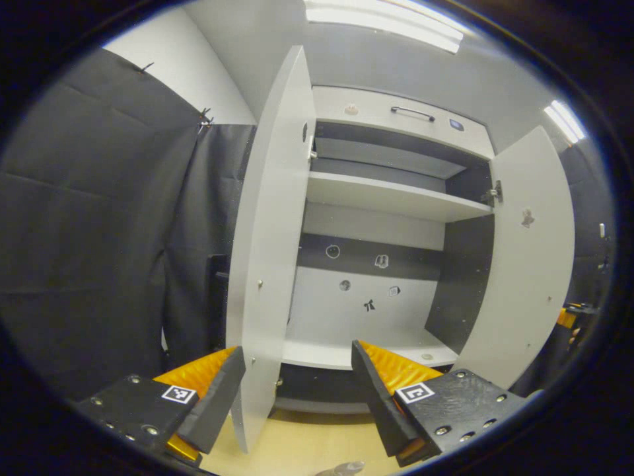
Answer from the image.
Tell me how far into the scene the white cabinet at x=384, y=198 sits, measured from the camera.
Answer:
It's about 0.532 m away.
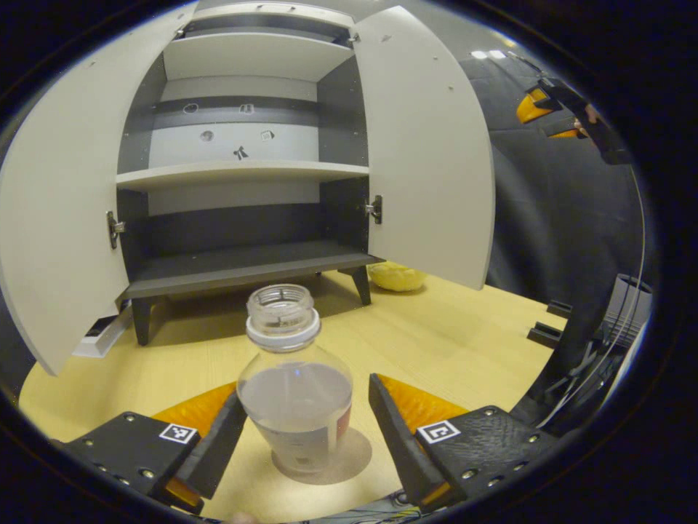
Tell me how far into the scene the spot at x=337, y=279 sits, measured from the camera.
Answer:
It's about 0.698 m away.
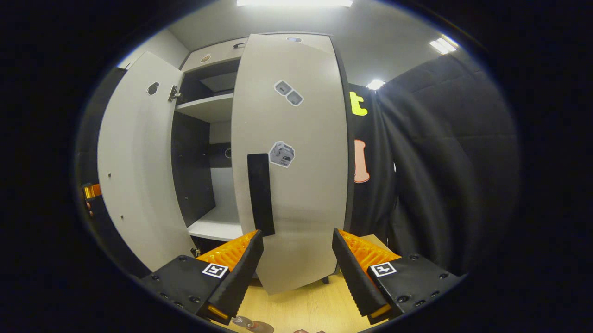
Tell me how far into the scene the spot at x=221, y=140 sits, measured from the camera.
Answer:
It's about 0.557 m away.
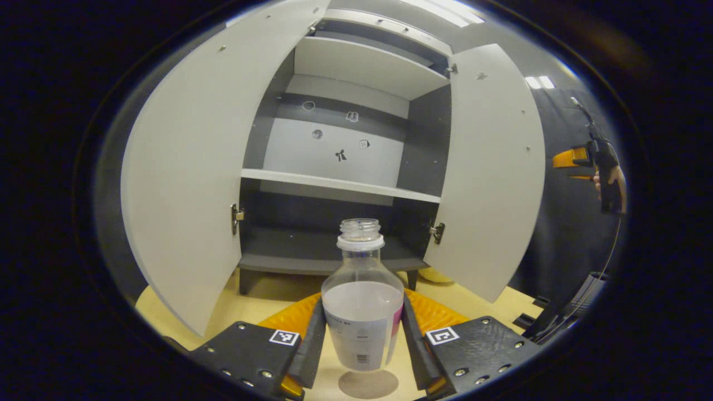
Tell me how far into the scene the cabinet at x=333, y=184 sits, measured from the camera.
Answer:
It's about 0.342 m away.
